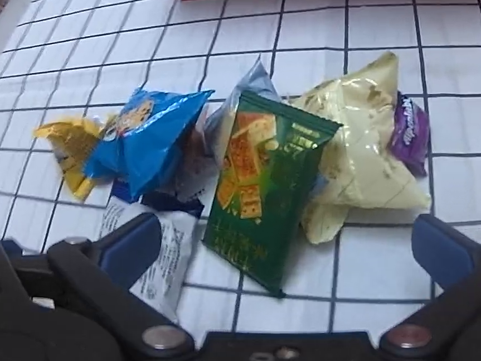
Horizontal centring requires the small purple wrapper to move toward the left.
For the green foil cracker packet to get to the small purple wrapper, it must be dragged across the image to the right.
